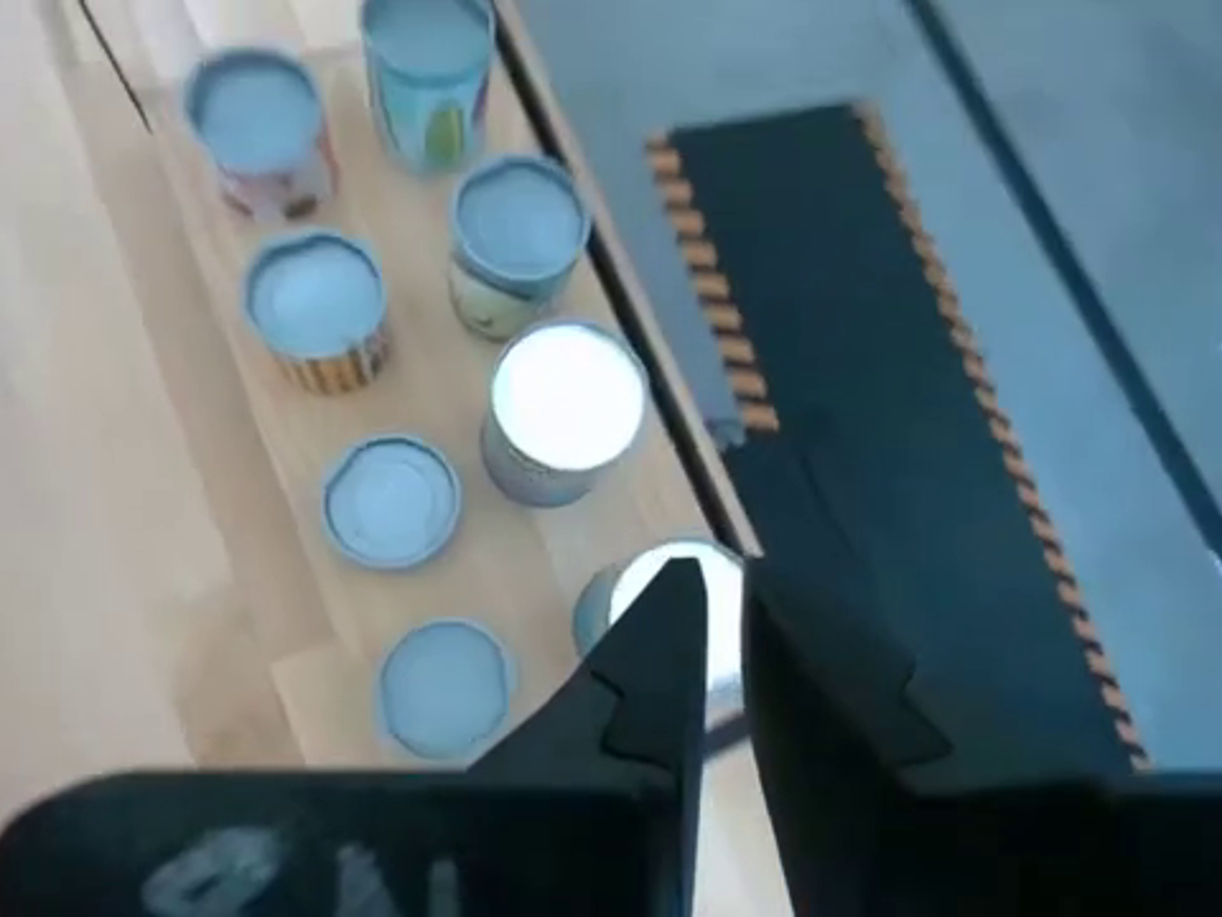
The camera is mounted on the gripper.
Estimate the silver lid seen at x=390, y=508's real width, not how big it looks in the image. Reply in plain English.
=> Somewhere near 62 mm.
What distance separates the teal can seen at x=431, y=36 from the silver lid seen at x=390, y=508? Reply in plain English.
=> Best guess: 226 mm.
